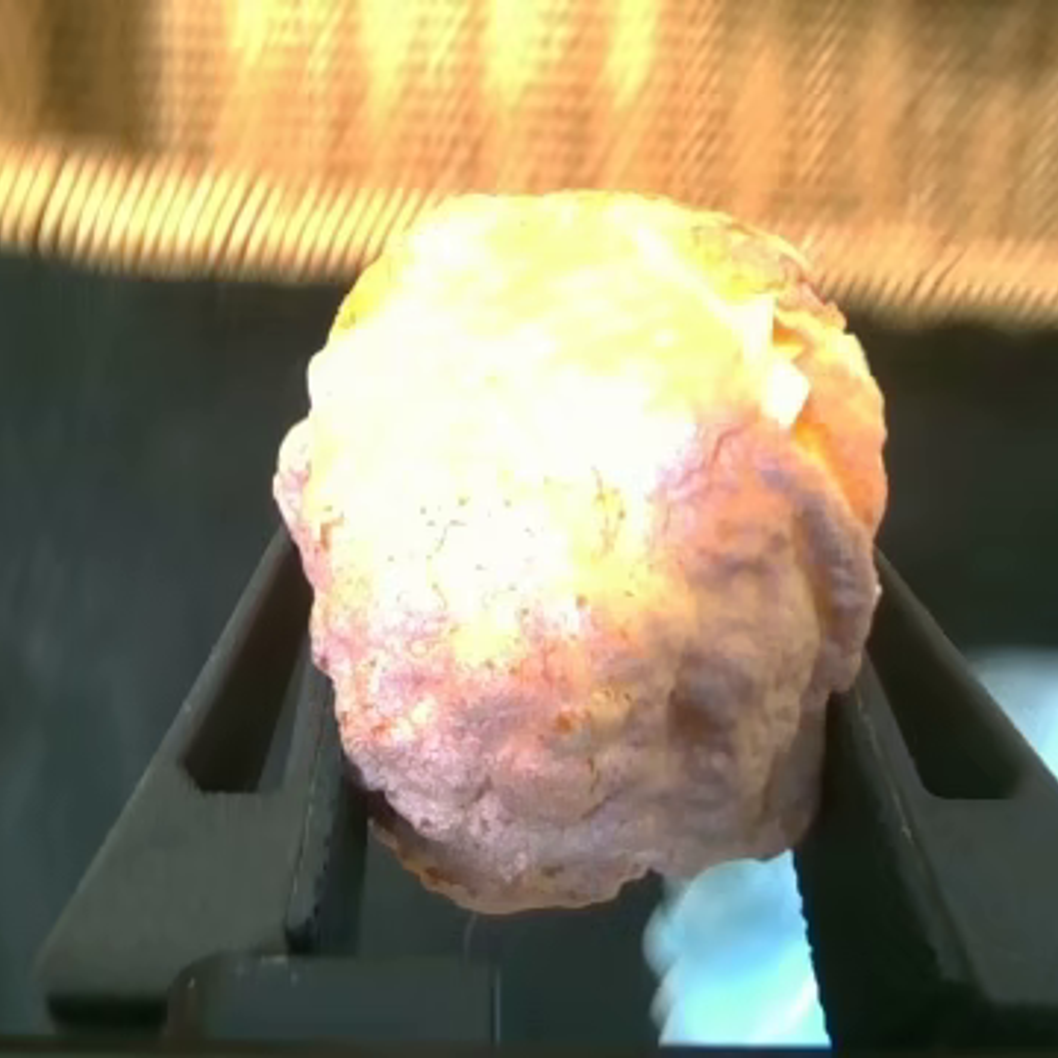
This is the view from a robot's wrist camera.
1. 10 centimetres of clearance, enough for the orange-brown bun near 574,545? Return a boolean.
true
2. What's the range from the camera to the orange-brown bun near 574,545 (cm)?
about 7.3 centimetres
